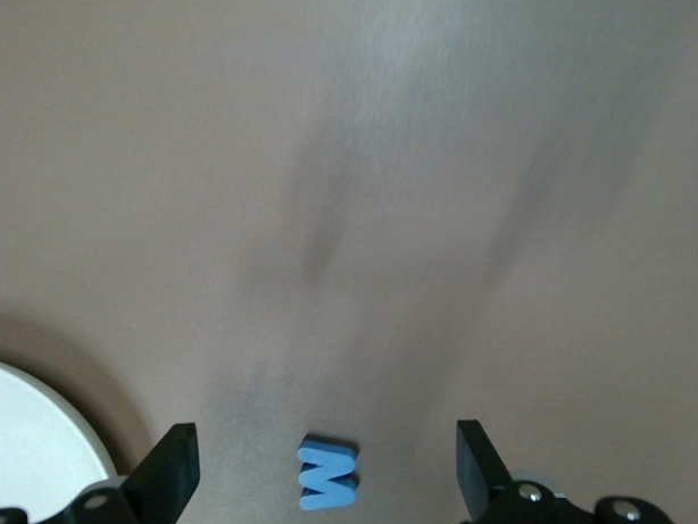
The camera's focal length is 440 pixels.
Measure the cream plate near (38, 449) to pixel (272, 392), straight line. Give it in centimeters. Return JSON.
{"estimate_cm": 14.2}
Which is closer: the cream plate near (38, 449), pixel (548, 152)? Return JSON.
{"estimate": "pixel (548, 152)"}
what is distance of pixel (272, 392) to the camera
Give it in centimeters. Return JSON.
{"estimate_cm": 24.3}
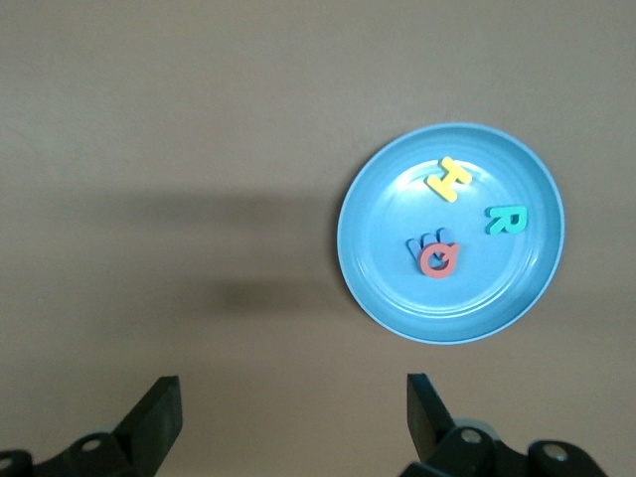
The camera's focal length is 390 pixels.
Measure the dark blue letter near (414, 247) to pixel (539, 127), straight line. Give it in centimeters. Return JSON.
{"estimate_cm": 15.5}
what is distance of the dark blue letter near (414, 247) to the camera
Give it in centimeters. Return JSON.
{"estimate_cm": 35.2}
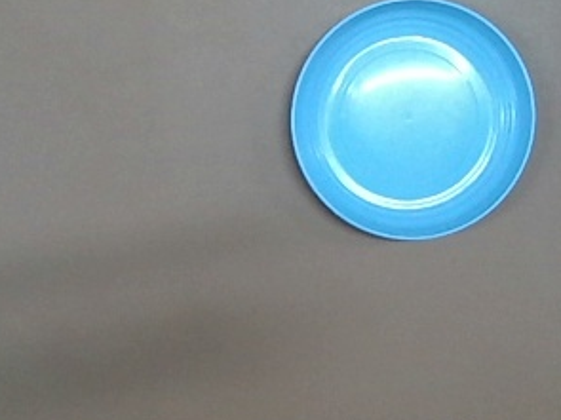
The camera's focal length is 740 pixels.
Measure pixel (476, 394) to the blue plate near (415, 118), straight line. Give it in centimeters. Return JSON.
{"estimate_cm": 24.6}
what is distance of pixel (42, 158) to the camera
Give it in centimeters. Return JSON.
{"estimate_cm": 63.0}
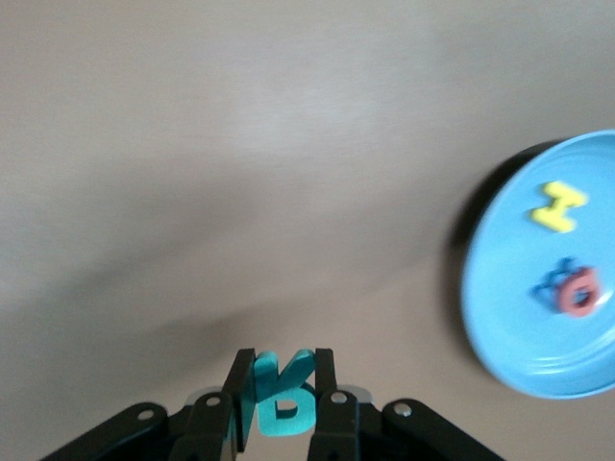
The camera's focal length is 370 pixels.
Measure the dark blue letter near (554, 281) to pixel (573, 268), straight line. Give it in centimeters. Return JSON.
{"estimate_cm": 1.8}
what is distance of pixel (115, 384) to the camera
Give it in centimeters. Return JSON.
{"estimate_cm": 24.2}
